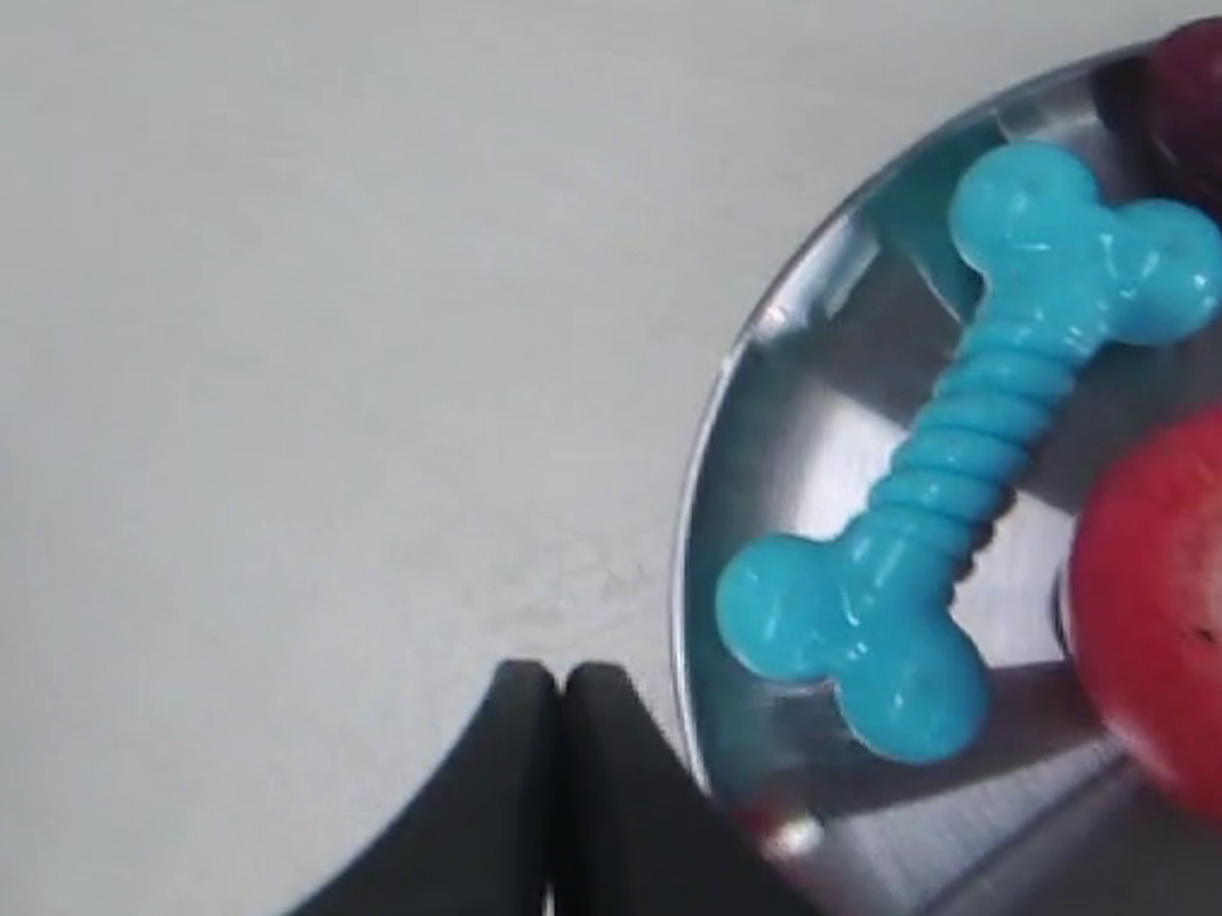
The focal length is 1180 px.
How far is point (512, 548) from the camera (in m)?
0.286
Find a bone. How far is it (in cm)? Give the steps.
Pixel: (1083, 276)
Edge pixels: (834, 682), (1104, 206)
Span in the image = √((1104 - 834)² + (682 - 206)²) = 547 px
Real span ≈ 11.3 cm
Depth = focal length × real span / span in the image = 1180 × 11.3 / 547 = 24.4 cm
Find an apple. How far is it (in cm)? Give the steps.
Pixel: (1187, 582)
Edge pixels: (1185, 423), (1185, 806)
Span in the image = 806 - 423 = 383 px
Real span ≈ 6.7 cm
Depth = focal length × real span / span in the image = 1180 × 6.7 / 383 = 20.6 cm
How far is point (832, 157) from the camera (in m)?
0.291
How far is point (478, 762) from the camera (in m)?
0.093
